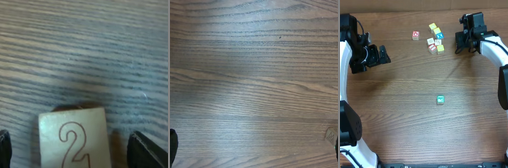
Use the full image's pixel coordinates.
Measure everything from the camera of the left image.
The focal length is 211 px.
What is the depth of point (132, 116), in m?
0.120
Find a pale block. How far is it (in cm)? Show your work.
Location: (74, 143)
Opposite edges: (40, 149), (108, 143)
Apparent span = sqrt((108 - 40)**2 + (149 - 143)**2) = 68 px
Real span ~ 3.0 cm
Distance from the camera = focal length * real span / apparent span = 211 * 3.0 / 68 = 9.3 cm
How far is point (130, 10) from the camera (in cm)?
13.3
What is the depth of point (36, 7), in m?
0.141
